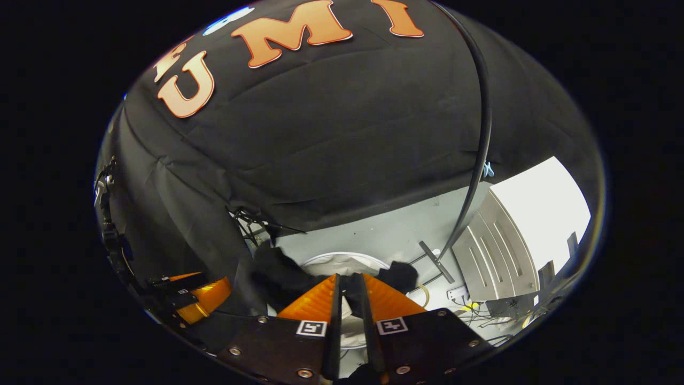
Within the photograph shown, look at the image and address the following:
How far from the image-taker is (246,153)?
25.91 inches

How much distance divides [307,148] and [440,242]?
3.063 feet

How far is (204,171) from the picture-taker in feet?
2.239

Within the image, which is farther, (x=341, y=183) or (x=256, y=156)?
(x=341, y=183)

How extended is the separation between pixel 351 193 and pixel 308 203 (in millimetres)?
266

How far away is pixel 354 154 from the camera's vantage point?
2.525 ft

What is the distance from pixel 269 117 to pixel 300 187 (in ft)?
1.496

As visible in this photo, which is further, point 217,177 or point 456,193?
point 456,193

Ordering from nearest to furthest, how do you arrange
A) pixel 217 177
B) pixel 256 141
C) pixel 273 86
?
pixel 273 86, pixel 256 141, pixel 217 177

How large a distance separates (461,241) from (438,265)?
0.241 meters

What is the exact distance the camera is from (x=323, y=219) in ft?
3.736

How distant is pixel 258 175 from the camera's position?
781 mm

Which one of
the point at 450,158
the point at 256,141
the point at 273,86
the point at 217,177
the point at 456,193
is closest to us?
the point at 273,86

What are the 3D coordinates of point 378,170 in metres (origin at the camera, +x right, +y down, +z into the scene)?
(0.185, -0.156, 0.873)

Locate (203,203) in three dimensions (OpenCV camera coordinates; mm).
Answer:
(-747, 45, 688)

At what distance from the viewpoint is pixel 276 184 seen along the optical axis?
846 millimetres

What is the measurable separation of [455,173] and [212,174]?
1.508 meters

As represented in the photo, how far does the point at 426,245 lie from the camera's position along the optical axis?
888 mm

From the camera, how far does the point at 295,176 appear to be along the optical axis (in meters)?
0.823

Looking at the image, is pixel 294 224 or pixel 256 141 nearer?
pixel 256 141

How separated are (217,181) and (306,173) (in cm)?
52.9

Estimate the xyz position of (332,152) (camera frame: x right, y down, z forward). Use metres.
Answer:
(-0.050, -0.226, 0.741)

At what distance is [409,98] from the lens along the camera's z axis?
0.558 metres
